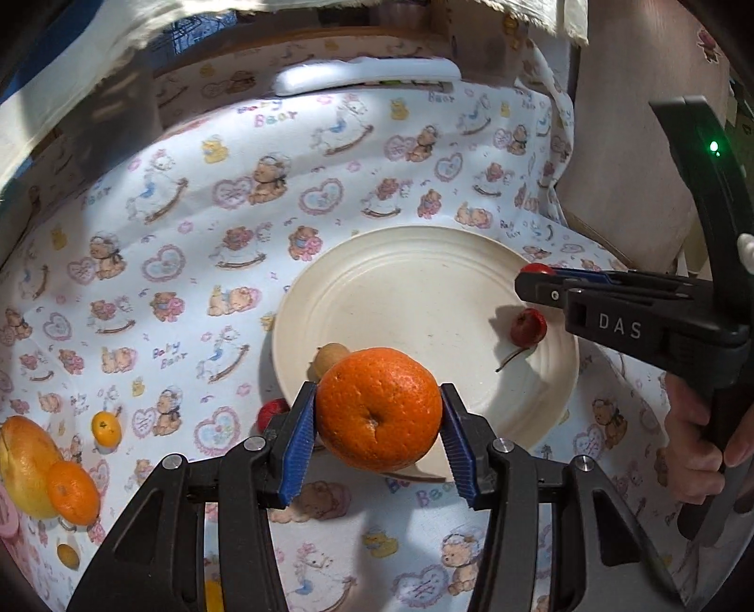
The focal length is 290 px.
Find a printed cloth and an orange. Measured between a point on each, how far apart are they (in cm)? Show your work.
Printed cloth: at (145, 285), depth ≈ 16.9 cm
Orange: at (378, 415), depth ≈ 9.3 cm
Offset in the image plane ≈ 18.5 cm
Depth offset = 16.9 - 9.3 = 7.6 cm
Distance = √(offset in the image plane² + depth offset²) = √(18.5² + 7.6²) = 20.0 cm
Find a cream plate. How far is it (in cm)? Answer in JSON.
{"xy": [428, 292], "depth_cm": 21.4}
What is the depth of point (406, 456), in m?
0.091
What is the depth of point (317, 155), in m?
0.177
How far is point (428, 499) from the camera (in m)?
0.128
